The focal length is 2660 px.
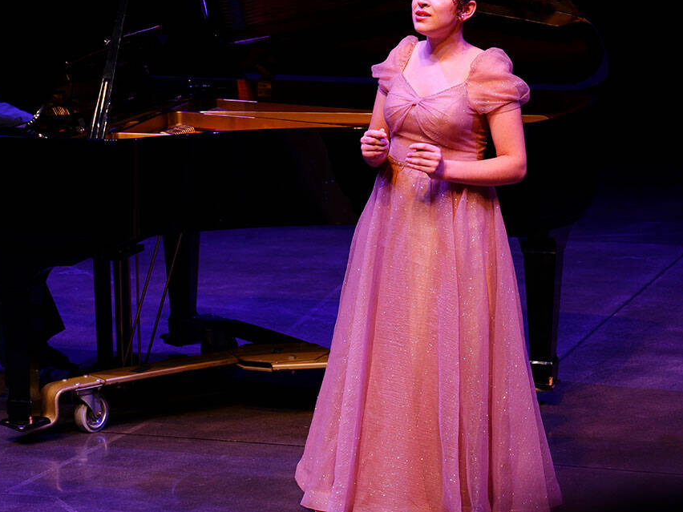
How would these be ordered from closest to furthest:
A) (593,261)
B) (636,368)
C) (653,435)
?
(653,435) < (636,368) < (593,261)

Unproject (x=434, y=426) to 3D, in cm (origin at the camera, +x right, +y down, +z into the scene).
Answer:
(22, 41, 635)

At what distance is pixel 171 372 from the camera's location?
28.0 ft

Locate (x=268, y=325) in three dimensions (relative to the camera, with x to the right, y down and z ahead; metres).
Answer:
(-0.30, 0.28, 10.71)

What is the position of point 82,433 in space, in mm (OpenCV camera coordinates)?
(-796, 544, 8169)

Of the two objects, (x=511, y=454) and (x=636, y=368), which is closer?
(x=511, y=454)

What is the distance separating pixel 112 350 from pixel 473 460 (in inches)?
118

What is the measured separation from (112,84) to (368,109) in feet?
5.99

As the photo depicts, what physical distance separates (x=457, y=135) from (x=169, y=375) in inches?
102

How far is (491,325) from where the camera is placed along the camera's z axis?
6.48 m

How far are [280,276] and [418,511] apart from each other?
609 centimetres

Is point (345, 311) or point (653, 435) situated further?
point (653, 435)

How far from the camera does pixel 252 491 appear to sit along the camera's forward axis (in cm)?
711

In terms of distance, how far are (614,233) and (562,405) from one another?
5710mm

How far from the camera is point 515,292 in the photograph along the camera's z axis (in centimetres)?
649

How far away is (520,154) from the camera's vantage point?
6292 mm

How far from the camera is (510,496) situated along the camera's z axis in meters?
6.49

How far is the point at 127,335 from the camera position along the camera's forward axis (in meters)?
8.91

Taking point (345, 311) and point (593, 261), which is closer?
point (345, 311)

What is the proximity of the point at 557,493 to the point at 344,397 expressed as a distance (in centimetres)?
62

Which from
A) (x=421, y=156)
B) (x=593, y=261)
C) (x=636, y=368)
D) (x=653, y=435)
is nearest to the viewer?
(x=421, y=156)

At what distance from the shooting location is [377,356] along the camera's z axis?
641cm

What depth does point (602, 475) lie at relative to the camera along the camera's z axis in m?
7.35
